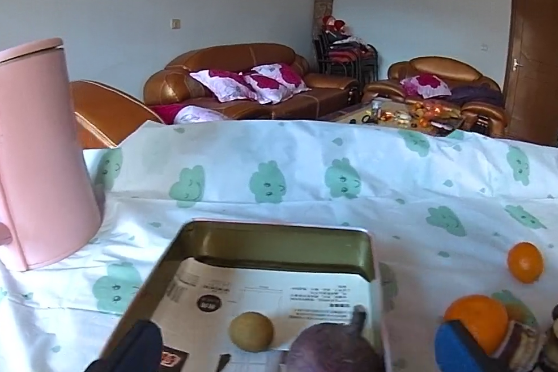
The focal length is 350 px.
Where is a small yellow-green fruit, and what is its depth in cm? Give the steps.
Pixel: (251, 332)
Endpoints: (229, 325), (273, 337)
Span in pixels = √((273 - 229)² + (337 - 325)²) = 46 px
Physical span ≈ 2.8 cm
Depth = focal length × physical span / span in pixels = 350 × 2.8 / 46 = 21.3 cm
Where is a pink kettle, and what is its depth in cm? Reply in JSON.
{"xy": [24, 156], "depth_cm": 23.6}
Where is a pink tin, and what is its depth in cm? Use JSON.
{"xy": [250, 244], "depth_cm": 27.8}
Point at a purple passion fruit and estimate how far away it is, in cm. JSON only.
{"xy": [335, 368], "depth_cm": 15.9}
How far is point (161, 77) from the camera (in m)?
2.322
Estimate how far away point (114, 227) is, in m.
0.333
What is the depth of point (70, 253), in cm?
29.6
